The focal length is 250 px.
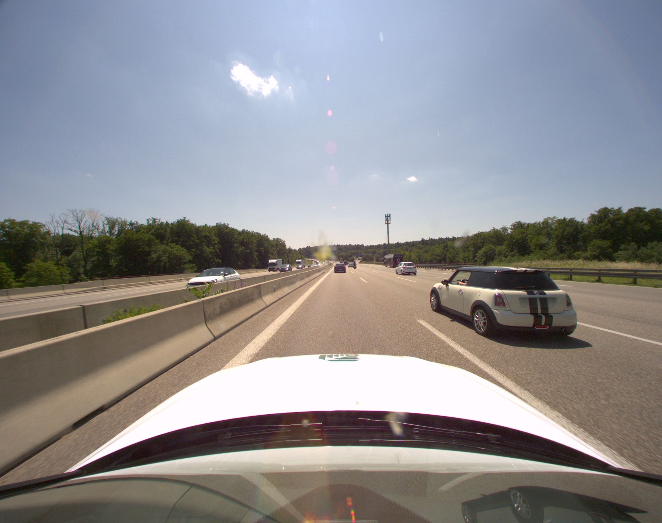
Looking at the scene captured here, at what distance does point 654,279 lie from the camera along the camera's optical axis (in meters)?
16.2

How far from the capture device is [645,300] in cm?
905

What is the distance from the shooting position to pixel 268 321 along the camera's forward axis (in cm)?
642

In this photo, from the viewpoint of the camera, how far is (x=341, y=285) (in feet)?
53.3

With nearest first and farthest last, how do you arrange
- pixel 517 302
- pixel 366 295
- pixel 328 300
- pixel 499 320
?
pixel 517 302, pixel 499 320, pixel 328 300, pixel 366 295

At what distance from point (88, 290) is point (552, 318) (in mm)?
33151

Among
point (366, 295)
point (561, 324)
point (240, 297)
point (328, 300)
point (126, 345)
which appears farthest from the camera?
point (366, 295)

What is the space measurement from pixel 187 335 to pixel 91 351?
1662 mm

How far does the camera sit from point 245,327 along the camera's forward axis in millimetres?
5829

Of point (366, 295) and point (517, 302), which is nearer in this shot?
point (517, 302)

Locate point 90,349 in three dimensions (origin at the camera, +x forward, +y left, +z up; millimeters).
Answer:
(2655, 2625, -949)

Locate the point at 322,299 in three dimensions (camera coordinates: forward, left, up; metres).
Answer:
(10.00, 0.53, -1.58)

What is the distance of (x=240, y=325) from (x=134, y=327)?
2.92 metres

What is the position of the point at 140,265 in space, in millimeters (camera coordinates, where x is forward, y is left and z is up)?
(71368, 56221, -1505)

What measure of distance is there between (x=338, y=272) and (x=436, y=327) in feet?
98.2

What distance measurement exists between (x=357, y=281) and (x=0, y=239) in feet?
368

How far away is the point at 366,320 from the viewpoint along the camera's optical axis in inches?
250

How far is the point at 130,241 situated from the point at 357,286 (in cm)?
8206

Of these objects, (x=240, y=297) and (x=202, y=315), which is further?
(x=240, y=297)

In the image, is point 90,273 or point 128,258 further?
point 90,273

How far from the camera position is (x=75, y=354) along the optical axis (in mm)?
2487

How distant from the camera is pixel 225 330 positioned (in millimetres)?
5238

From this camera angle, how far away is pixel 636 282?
1469 cm
